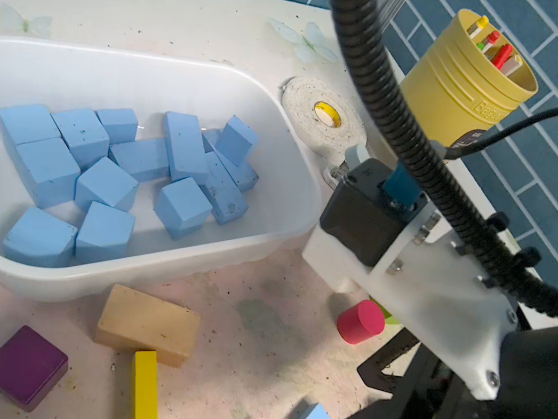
I need the 3D location of the yellow cup in the camera's coordinate frame (x right, y down, z forward). What is it in centimeters? Answer: (20.9, -15.5, 37.7)
Output the position of the tape roll relative to the camera: x, y, z in centimeters, axes x right, y down, z forward. Answer: (8.1, -16.5, 46.2)
